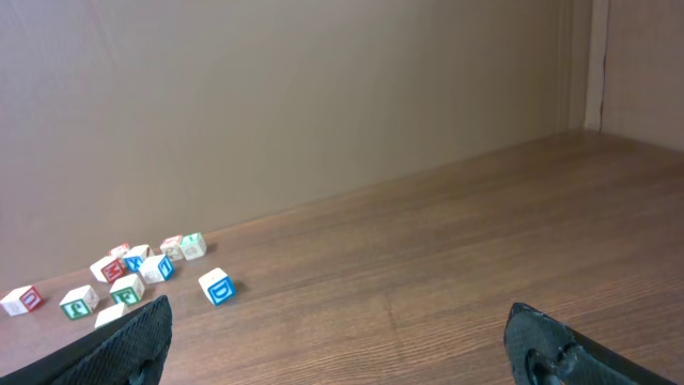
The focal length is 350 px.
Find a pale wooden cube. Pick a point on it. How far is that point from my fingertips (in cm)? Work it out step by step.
Where the fingertips would meet: at (337, 319), depth ≈ 9.5 cm
Pale wooden cube: at (79, 303), depth ≈ 48.2 cm
Forward = object depth - fingertip depth = 48.2 - 9.5 = 38.7 cm
Right of the fingertips ≈ -36.4 cm
Down from the fingertips ≈ 12.2 cm
Total distance = √(forward² + right² + down²) = √(38.7² + (-36.4)² + 12.2²) = 54.5 cm
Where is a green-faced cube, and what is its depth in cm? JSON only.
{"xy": [126, 290], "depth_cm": 47.6}
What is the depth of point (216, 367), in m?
0.346
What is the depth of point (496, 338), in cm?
29.9
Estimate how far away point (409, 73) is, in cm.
59.6
